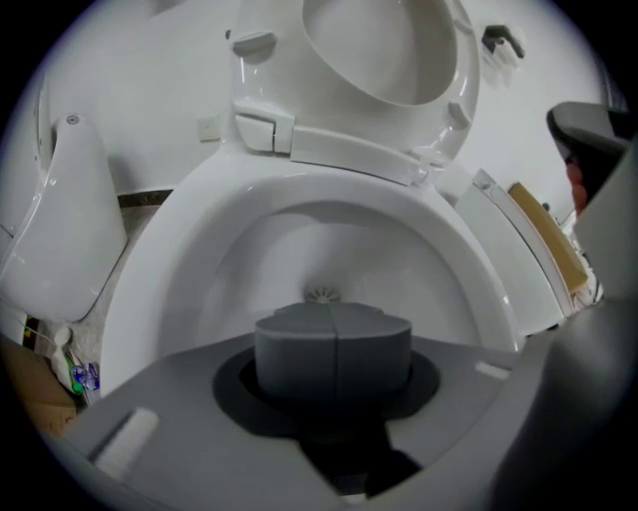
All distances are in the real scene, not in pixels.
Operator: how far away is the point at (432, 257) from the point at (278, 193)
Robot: 8.7 inches.
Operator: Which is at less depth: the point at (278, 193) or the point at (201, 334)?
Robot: The point at (201, 334).
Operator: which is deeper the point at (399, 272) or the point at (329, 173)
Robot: The point at (399, 272).
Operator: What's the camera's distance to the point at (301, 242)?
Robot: 9.7 inches.
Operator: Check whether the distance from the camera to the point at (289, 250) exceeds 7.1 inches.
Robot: Yes.
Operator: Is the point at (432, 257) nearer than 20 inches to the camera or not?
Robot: Yes.
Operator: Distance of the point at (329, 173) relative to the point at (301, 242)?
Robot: 4.7 inches.
